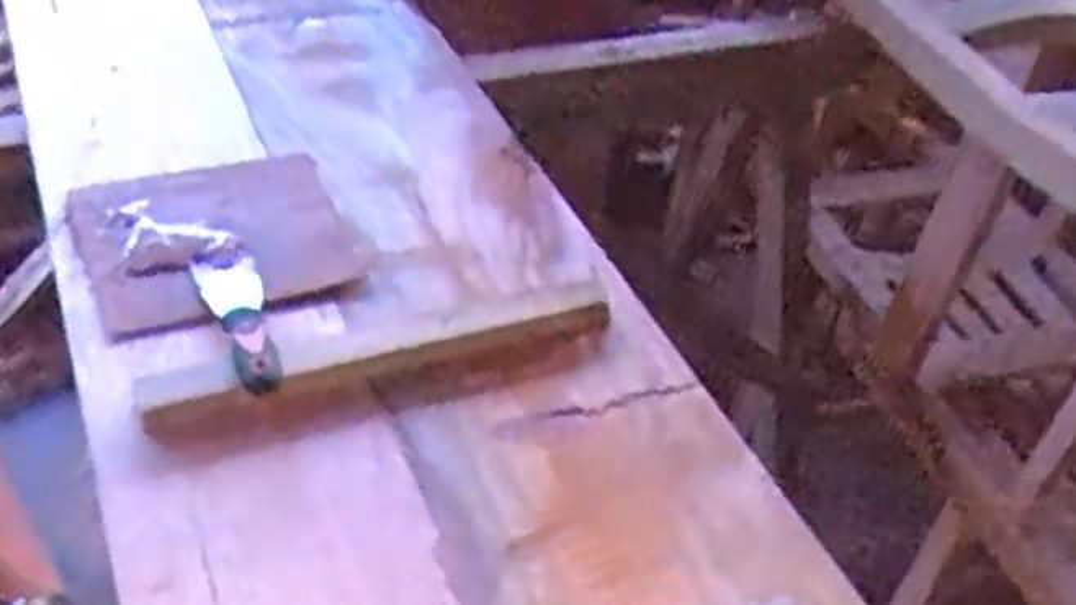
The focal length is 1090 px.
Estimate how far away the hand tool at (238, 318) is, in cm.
84.8
